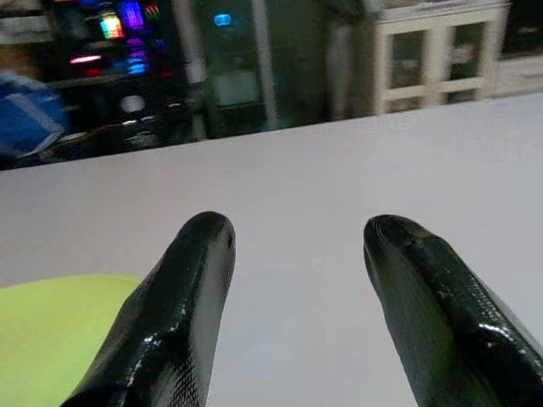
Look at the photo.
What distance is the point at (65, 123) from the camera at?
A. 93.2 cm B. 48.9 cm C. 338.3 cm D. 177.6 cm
A. 93.2 cm
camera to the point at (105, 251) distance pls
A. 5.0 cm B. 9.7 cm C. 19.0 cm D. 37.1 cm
D. 37.1 cm
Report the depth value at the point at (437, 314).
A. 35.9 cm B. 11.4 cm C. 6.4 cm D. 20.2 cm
C. 6.4 cm
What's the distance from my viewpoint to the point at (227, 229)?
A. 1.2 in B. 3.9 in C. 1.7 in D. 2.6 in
B. 3.9 in
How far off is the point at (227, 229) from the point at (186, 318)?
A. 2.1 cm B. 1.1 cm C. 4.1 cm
C. 4.1 cm
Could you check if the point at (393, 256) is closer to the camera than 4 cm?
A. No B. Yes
A. No
